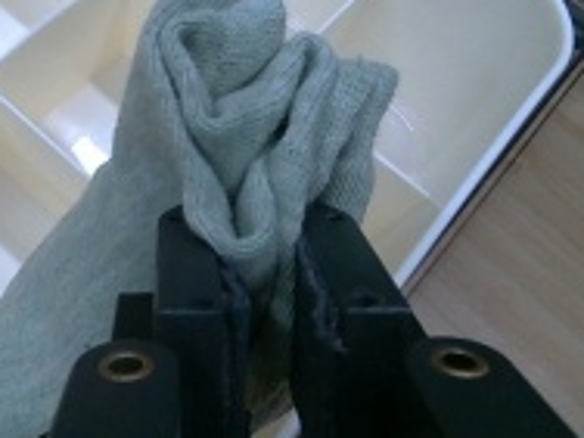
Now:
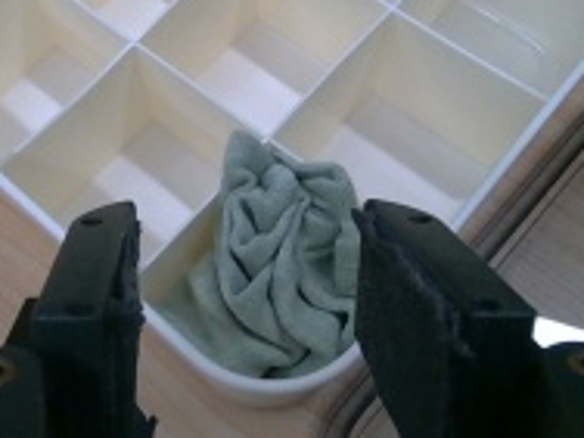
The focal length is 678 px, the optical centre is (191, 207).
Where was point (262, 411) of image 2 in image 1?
out of view
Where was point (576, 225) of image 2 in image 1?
[433, 312]
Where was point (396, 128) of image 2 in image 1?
hidden
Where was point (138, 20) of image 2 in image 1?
out of view
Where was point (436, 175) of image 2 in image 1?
hidden
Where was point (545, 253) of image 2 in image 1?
hidden
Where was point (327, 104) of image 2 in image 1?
hidden
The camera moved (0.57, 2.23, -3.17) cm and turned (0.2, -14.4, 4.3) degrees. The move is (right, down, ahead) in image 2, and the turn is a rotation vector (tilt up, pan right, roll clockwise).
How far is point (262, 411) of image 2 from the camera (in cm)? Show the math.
Same point in image 1: out of view, so can't triangulate
Depth by eye: about 22.0 cm
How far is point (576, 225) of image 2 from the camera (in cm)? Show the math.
Same point in image 1: (433, 312)
Lens distortion: small
Corrected for the turn = (433, 312) rotated by (-0.2, 14.4, -4.3) degrees = (658, 301)
Parallax in x = 658 - 576 = 82 px
Pixels from centre = 658 - 191 = 467 px
Depth = (focal length * move right - pixels from centre * move ahead) / parallax = (678 * 0.57 - 467 * (-3.17)) / 82 = (386.46 - (-1480.39)) / 82 = 1866.85 / 82 = 22.8 cm
